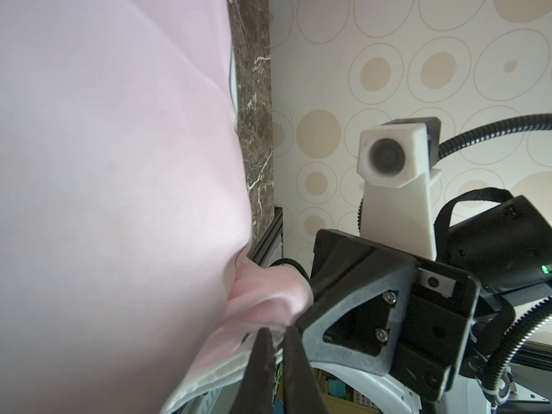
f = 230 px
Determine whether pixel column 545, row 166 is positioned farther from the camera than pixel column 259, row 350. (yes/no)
Yes.
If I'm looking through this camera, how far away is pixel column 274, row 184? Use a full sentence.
The camera is separated from pixel column 274, row 184 by 0.618m.
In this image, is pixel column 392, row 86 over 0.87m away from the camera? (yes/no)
No.
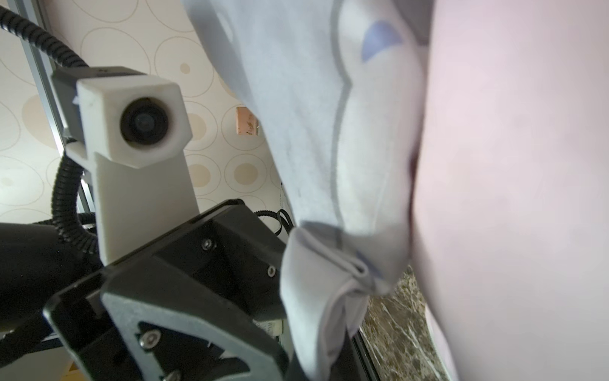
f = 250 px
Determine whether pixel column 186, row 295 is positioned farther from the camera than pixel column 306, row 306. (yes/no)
Yes.
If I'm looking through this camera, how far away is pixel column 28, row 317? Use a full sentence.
The camera is separated from pixel column 28, row 317 by 0.152m.
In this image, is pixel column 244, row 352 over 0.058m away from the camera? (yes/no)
Yes.
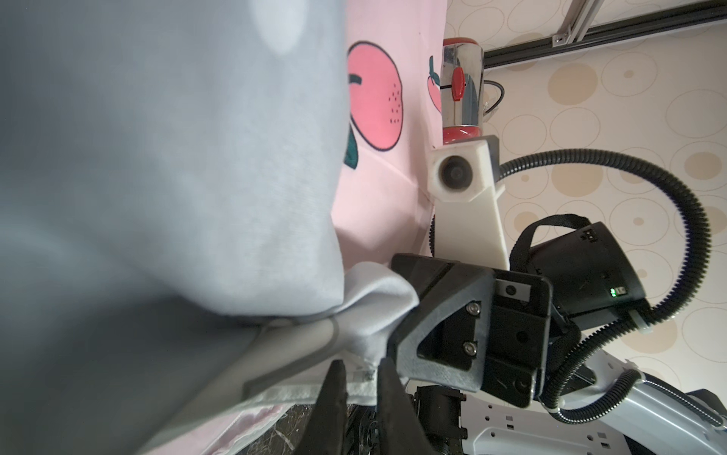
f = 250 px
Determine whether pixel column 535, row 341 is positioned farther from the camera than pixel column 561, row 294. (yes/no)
No.
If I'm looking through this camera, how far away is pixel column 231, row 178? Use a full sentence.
The camera is separated from pixel column 231, row 178 by 0.044m.
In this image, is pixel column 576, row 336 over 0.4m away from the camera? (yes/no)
No.
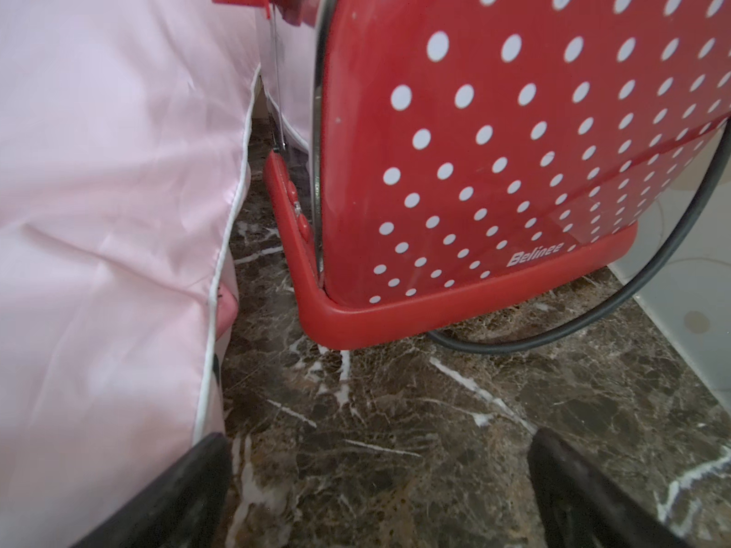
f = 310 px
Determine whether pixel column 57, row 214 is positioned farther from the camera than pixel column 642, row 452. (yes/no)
No.
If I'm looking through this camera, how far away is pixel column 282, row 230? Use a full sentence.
The camera is separated from pixel column 282, row 230 by 0.213m.
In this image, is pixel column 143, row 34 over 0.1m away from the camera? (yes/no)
Yes.
